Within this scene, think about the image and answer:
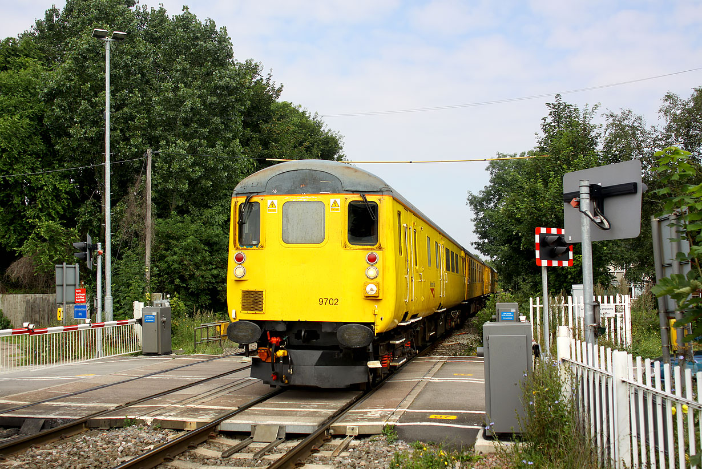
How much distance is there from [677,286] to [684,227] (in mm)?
441

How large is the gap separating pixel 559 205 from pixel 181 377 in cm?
1072

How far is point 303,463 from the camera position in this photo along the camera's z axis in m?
6.10

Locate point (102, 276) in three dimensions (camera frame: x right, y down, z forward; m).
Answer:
(-10.53, 1.78, 26.12)

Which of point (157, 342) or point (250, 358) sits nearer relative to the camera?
point (250, 358)

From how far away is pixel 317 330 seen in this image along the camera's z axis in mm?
8875

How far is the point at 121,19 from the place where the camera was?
88.8 feet

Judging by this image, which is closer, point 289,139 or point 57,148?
point 57,148

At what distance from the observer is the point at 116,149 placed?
87.2 feet

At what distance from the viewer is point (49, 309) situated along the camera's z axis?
27.3 m

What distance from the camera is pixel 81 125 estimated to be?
2609cm

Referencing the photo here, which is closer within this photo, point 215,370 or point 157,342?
point 215,370

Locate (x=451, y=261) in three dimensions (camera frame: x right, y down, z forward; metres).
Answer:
(2.83, 0.75, 17.41)

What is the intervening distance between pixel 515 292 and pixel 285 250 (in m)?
12.0

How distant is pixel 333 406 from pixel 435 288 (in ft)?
17.9

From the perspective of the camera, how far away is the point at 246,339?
8695mm

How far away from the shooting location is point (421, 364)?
40.8 ft

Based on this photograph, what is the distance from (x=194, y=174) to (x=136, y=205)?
9.14 ft

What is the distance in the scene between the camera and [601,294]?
15805mm

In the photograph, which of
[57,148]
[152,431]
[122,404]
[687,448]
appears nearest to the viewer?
[687,448]

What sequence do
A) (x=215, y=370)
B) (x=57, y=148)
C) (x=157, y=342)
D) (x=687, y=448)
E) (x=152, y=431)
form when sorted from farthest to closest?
(x=57, y=148) → (x=157, y=342) → (x=215, y=370) → (x=152, y=431) → (x=687, y=448)

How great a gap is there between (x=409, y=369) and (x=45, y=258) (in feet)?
63.1

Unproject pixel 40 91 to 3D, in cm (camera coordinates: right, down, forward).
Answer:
(-1330, -615, 2641)
